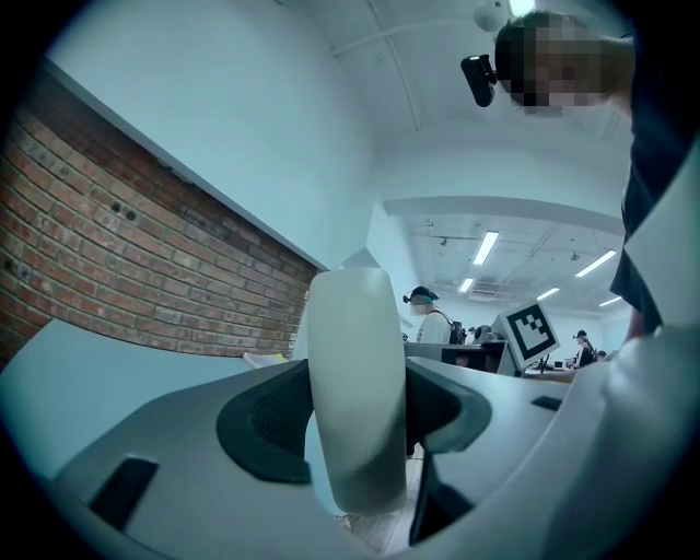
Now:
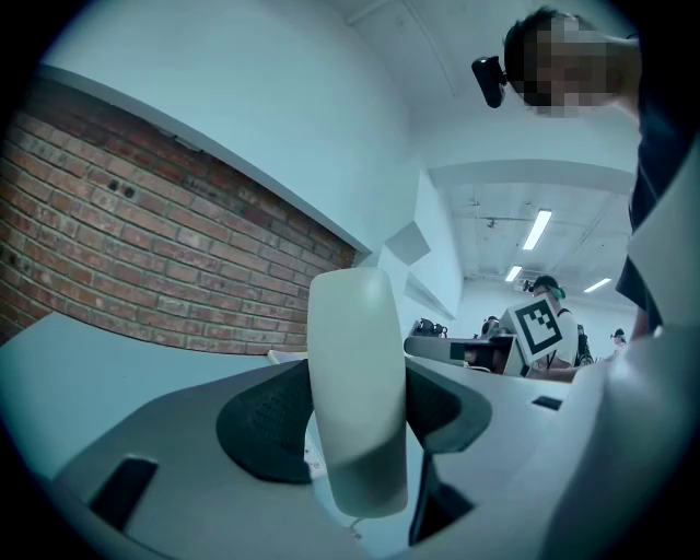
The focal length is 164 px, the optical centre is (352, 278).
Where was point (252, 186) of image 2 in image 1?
[234, 217]
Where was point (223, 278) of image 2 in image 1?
[209, 292]
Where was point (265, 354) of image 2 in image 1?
[241, 356]
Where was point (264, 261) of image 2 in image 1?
[241, 279]
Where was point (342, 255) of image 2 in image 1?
[306, 272]
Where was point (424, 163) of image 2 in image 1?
[380, 195]
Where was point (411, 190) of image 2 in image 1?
[366, 220]
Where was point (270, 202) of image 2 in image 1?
[248, 230]
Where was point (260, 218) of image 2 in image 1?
[240, 243]
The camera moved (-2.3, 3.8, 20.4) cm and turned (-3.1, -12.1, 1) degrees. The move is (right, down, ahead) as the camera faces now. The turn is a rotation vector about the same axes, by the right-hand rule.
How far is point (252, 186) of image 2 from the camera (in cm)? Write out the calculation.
In image 1: (234, 217)
Lens distortion: too large to triangulate
Estimated depth ≈ 53.5 cm
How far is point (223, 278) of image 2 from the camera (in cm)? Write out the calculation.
In image 1: (209, 292)
Lens distortion: too large to triangulate
Estimated depth ≈ 50.9 cm
